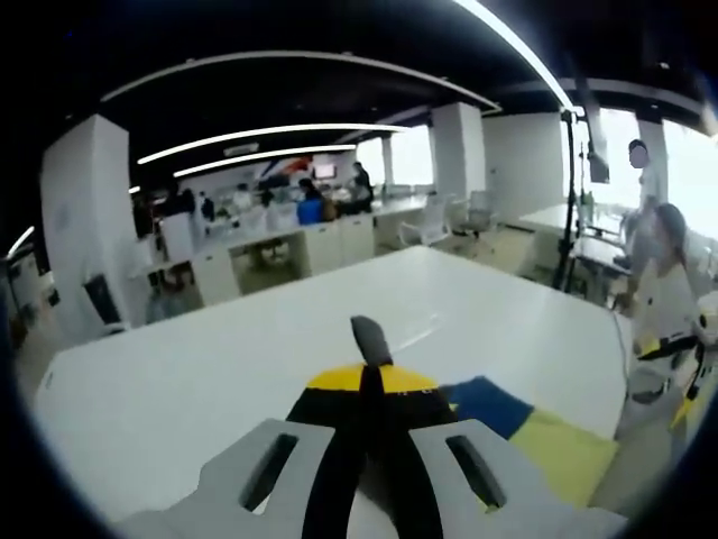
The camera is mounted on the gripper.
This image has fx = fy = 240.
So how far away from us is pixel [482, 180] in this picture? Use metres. 4.15
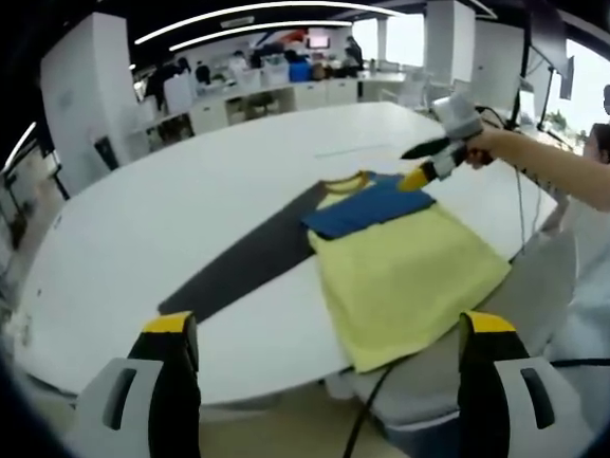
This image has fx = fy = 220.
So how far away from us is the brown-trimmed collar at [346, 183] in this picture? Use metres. 0.56
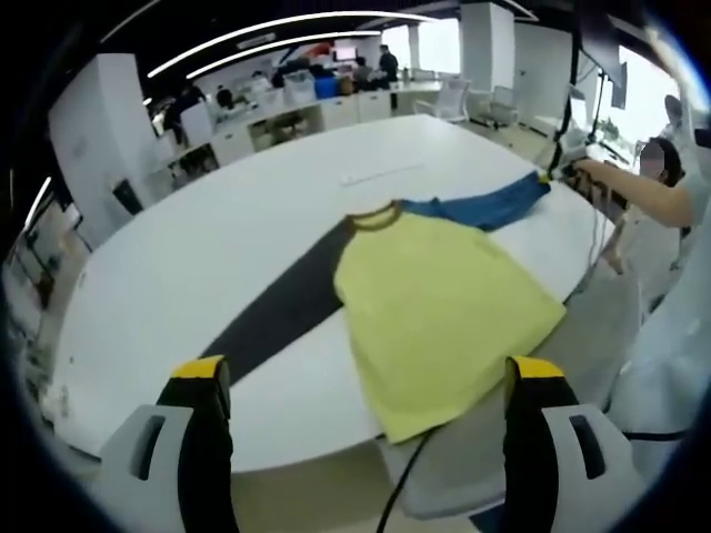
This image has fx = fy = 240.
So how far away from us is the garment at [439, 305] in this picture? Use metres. 0.35
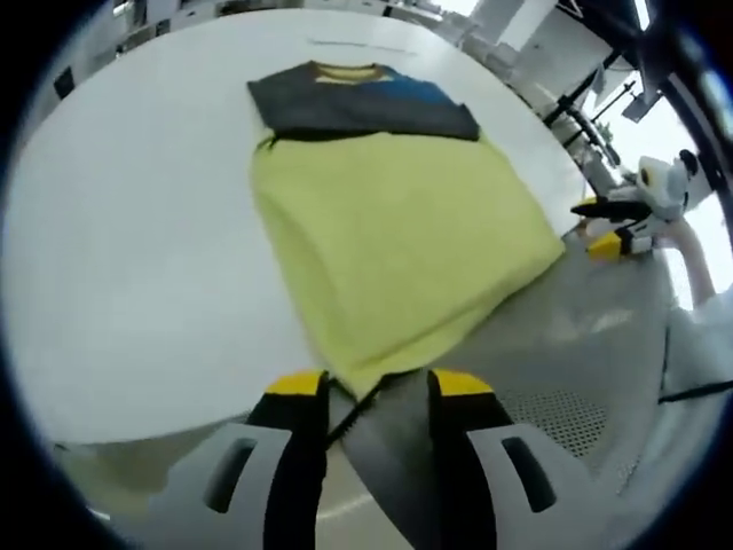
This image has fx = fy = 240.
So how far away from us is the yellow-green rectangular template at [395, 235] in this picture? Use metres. 0.20
